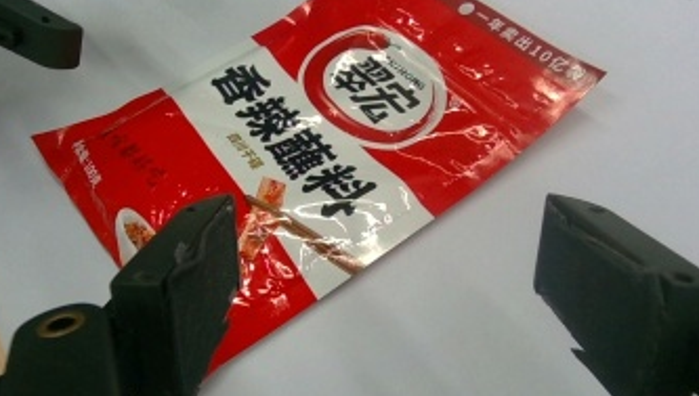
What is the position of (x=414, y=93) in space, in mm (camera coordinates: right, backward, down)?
(32, -224, -52)

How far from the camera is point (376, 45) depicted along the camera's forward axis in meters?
0.24

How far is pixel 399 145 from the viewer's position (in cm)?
21.1

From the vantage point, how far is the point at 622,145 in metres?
0.21

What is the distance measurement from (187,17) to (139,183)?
0.14 meters

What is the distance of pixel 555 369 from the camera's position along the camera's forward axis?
16.2 cm

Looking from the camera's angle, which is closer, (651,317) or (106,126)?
(651,317)

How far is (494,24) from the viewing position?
0.23 metres

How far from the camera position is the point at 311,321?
179mm

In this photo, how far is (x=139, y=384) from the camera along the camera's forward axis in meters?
0.07

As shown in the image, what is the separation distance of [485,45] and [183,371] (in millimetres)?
210

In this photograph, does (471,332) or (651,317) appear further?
(471,332)

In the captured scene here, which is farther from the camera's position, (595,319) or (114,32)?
(114,32)

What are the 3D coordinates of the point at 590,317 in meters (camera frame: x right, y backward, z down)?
(0.043, -0.081, 0.021)

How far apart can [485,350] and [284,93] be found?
154 mm

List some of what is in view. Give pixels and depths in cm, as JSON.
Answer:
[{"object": "packet", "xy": [326, 147], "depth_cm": 21.3}]

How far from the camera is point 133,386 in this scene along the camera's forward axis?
7.0 cm

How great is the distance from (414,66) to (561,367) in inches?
5.98
